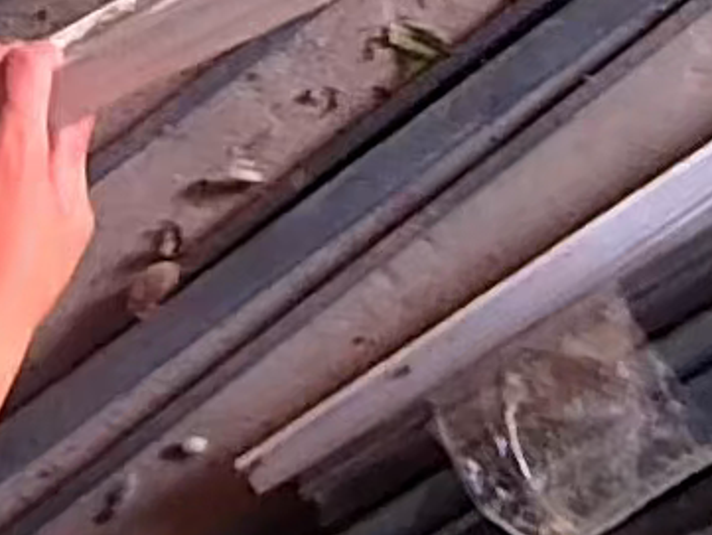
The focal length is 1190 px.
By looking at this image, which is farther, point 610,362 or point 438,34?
point 438,34

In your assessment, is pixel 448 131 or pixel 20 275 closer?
pixel 20 275

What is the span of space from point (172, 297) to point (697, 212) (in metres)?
0.280

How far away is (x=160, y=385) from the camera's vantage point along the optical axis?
0.653 m

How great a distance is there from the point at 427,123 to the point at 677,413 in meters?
0.201

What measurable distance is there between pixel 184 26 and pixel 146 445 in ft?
0.773

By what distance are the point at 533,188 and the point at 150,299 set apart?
21.5cm

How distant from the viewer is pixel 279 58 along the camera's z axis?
662mm

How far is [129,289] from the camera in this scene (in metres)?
0.658

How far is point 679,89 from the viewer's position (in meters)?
0.623

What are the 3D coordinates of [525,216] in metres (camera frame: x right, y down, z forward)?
(0.092, -0.028, 0.636)

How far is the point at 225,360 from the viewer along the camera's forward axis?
0.651 m

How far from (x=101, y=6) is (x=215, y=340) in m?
0.197

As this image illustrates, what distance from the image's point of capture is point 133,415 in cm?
66.1

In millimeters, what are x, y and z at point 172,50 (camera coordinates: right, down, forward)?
(-89, -105, 578)

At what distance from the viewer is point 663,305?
52.6 centimetres

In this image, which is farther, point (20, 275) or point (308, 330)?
point (308, 330)

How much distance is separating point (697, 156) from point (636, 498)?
17.7 centimetres

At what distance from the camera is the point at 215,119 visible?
662 millimetres

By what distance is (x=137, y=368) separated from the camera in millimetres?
651

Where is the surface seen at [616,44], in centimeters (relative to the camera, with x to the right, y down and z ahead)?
(13.7, -11.7, 61.7)
